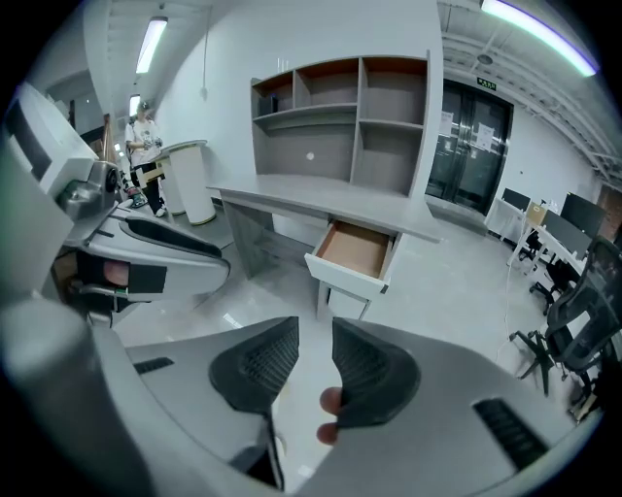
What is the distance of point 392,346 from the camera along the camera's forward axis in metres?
0.060

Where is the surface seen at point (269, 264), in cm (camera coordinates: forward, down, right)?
(119.4, 14.2, -37.2)

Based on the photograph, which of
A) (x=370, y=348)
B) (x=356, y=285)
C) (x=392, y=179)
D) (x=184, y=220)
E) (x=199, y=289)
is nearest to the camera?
(x=370, y=348)

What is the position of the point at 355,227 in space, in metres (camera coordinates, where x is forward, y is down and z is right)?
(0.485, -0.068, 0.139)

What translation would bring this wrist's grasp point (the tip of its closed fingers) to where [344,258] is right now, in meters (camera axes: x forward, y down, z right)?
(0.321, -0.020, 0.097)

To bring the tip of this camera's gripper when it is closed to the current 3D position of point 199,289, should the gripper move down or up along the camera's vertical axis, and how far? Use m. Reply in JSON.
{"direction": "up", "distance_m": 0.019}

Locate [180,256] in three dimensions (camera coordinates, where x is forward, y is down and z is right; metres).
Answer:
(0.078, 0.006, -0.090)

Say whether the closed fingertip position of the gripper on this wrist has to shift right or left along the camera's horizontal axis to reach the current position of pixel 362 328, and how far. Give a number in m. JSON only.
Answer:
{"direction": "right", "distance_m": 0.039}

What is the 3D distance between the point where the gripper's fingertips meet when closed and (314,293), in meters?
0.910

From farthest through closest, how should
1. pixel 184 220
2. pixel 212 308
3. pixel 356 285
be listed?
pixel 184 220
pixel 212 308
pixel 356 285

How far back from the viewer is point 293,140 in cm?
73.6

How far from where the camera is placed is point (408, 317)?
81.6 centimetres

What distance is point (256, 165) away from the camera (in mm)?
798

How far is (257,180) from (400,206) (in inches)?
25.80

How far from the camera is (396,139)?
503 mm

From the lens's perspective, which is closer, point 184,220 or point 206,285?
point 206,285

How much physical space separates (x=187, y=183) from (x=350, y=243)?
146.5cm

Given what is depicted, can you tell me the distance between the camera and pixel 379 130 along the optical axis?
51.5 cm

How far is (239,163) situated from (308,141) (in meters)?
0.706

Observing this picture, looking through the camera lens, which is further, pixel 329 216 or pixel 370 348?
pixel 329 216

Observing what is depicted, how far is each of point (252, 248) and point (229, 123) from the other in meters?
1.057

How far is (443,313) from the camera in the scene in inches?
31.86

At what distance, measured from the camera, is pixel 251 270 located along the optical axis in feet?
3.392

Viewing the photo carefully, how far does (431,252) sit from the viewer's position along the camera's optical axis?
4.556ft

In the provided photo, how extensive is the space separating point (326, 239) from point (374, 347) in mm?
370

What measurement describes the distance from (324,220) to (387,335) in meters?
0.390

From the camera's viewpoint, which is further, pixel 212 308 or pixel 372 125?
pixel 212 308
